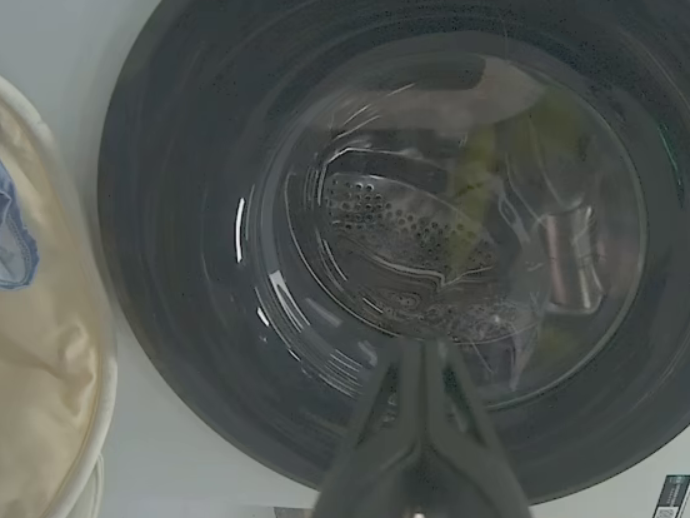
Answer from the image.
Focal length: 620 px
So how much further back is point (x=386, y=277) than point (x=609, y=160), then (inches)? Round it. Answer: 4 in
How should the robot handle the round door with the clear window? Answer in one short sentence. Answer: Pull it gently by its outer rim rather than pressing hard on the clear window.
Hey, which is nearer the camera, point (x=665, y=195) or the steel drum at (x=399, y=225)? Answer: point (x=665, y=195)
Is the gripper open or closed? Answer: Closed, or nearly so
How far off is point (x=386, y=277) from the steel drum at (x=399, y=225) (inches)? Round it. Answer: 2 in
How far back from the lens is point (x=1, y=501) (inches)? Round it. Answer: 18 in
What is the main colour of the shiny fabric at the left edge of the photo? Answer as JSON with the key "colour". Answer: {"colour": "cream"}
